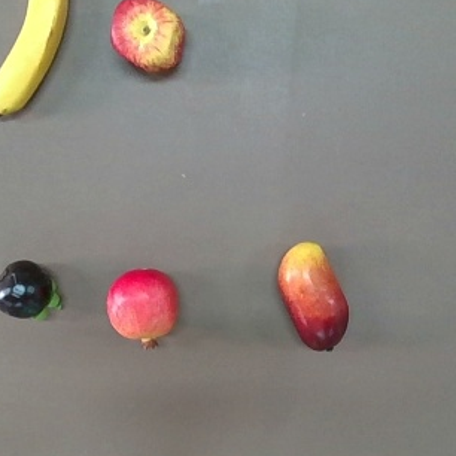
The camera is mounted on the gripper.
Measured point to point, the banana near (36, 46) and the apple near (148, 35) are 11.8 centimeters apart.
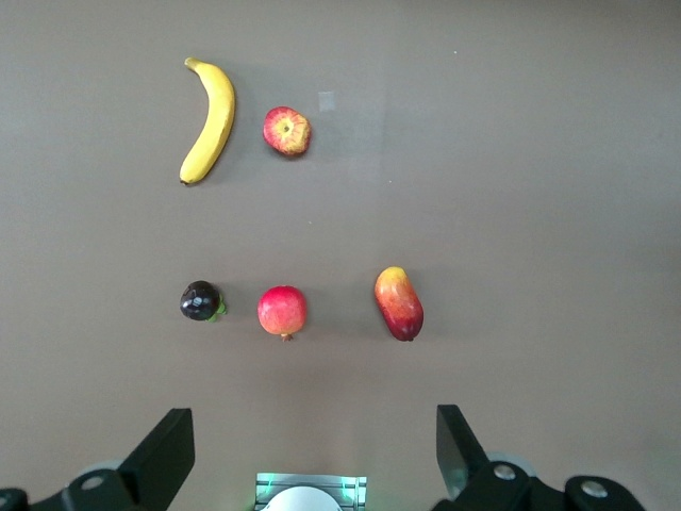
Measured point to point, the apple near (287, 130) and the banana near (209, 144) are 12.6 centimeters apart.
